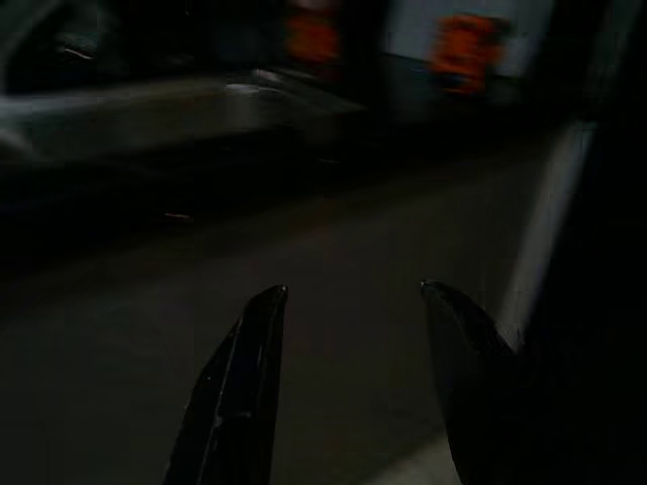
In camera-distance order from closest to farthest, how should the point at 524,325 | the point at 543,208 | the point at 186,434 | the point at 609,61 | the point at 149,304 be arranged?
the point at 186,434 < the point at 149,304 < the point at 609,61 < the point at 543,208 < the point at 524,325

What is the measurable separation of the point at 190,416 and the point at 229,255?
0.356 metres

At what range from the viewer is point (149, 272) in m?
0.380

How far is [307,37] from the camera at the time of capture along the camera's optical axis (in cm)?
73.7

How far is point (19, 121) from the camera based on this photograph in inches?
24.18

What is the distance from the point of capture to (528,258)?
0.710 meters

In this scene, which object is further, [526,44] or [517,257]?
[517,257]

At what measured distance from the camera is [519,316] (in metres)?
0.761

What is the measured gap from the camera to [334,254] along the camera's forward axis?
1.584 feet

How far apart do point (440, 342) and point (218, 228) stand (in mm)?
327

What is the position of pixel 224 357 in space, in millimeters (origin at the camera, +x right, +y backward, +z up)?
(-18, -75, -22)

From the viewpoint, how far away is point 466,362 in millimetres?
79

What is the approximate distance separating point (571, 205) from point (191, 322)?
583 mm

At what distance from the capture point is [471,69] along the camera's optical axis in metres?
0.487

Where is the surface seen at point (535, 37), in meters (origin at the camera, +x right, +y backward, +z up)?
(0.305, -0.587, 0.283)

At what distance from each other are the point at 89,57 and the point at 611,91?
81.0 cm

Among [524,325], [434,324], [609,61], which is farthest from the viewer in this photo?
[524,325]

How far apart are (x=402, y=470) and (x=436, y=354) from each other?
965 millimetres

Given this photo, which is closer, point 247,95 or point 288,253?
point 288,253

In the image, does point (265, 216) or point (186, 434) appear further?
point (265, 216)

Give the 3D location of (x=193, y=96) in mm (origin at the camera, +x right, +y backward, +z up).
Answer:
(-232, -737, 248)

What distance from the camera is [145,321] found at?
40.4 centimetres

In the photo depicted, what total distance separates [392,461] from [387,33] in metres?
0.885
